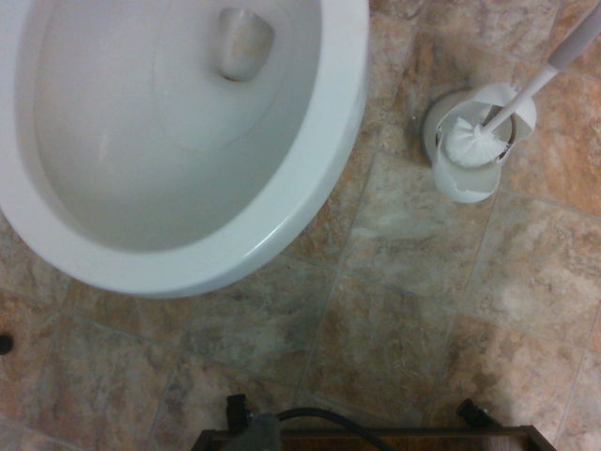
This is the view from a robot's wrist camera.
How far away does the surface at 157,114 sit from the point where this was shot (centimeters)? 70.3 cm
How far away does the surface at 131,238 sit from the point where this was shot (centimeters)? 57.1 cm
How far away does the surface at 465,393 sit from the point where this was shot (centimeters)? 88.2 cm
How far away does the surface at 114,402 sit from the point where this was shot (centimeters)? 90.8 cm
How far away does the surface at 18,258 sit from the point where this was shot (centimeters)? 91.3 cm
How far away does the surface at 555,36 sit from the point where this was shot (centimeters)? 88.1 cm
